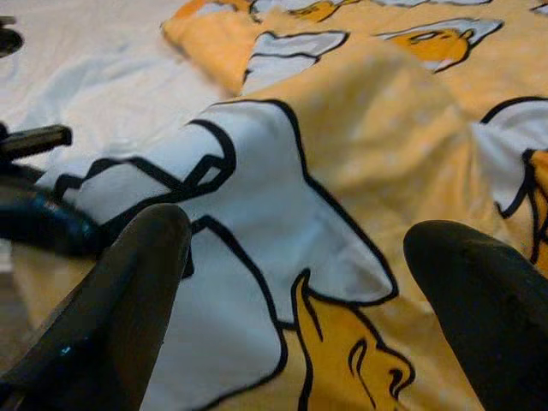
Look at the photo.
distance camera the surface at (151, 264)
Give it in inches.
3.0 inches
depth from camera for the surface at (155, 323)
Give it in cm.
7.5 centimetres
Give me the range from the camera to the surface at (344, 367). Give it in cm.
21.4 centimetres
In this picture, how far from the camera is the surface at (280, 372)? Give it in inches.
7.7 inches
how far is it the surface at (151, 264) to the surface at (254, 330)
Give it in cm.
12.6 centimetres
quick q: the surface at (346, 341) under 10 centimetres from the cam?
no
